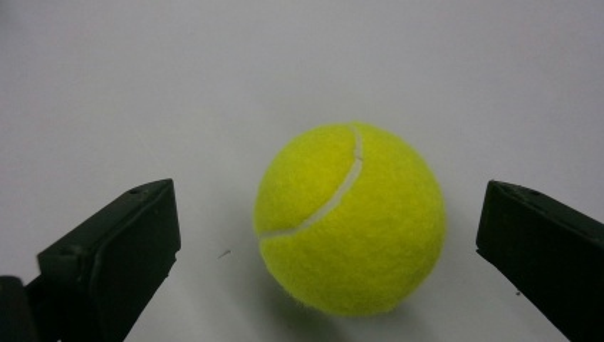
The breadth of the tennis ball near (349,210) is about 5.8 centimetres.
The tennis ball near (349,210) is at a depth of 8.3 centimetres.
